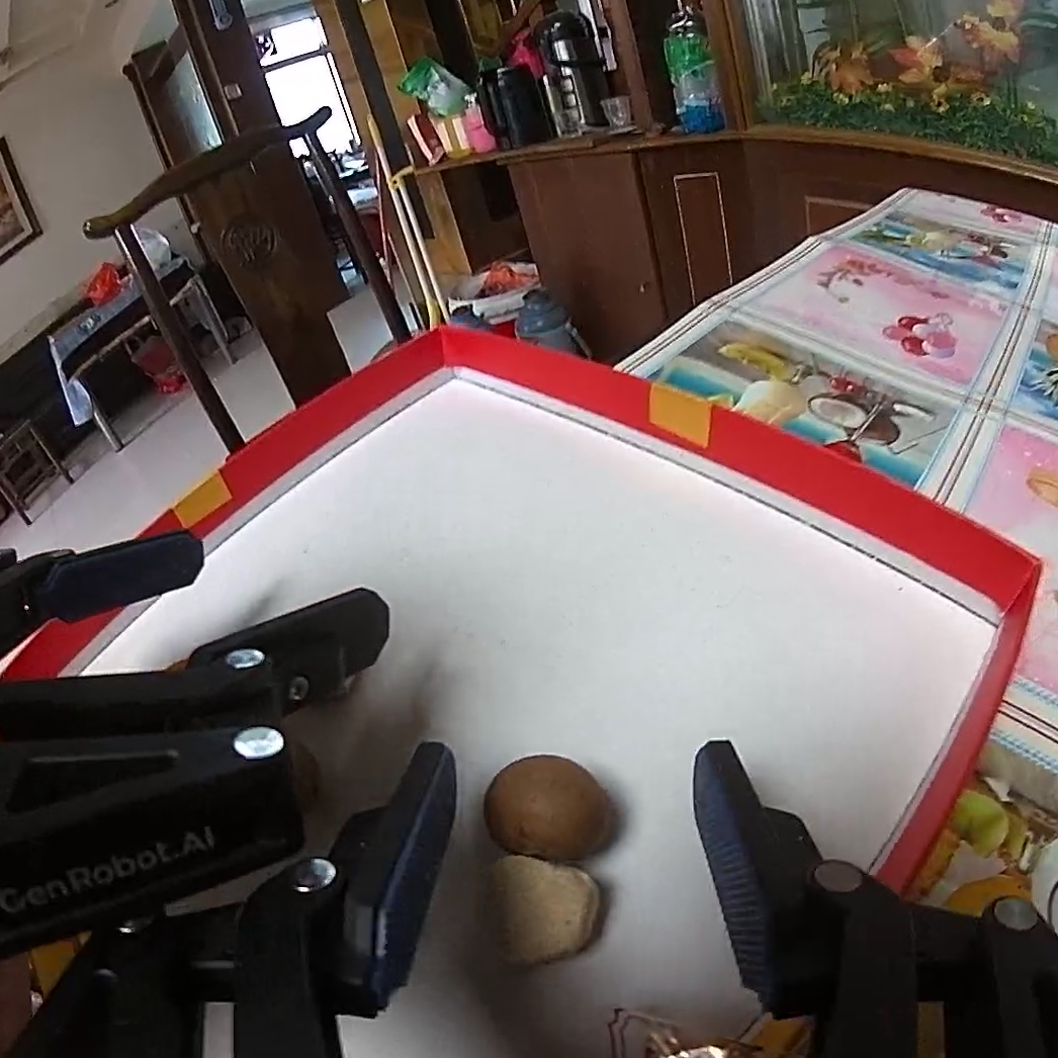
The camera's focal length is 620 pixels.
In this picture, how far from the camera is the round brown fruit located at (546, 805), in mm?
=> about 118 millimetres
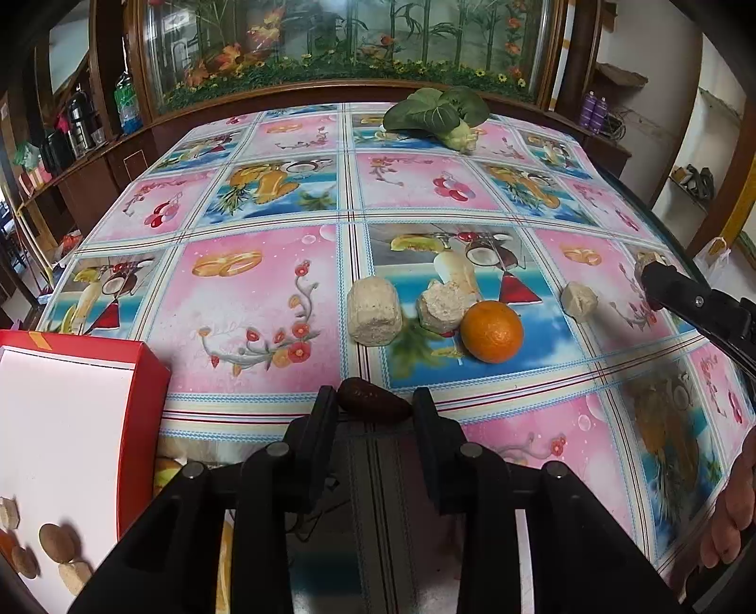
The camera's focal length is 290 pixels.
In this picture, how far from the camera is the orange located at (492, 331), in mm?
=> about 124 millimetres
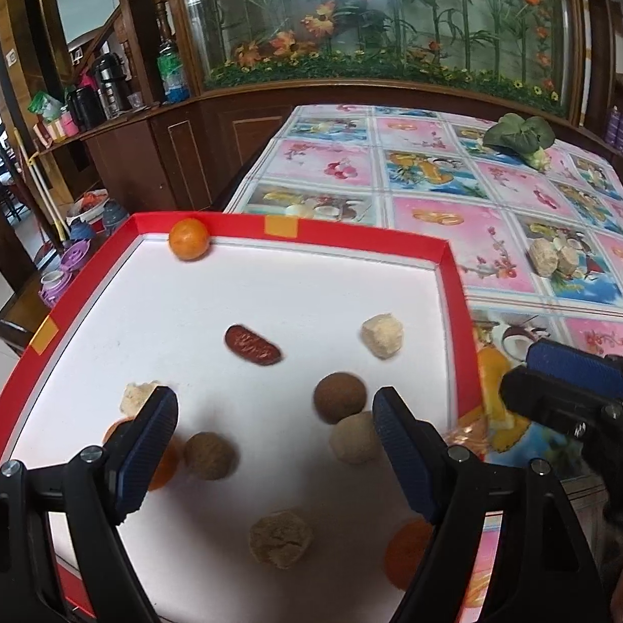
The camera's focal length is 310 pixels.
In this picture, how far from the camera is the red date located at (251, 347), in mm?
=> about 162 millimetres
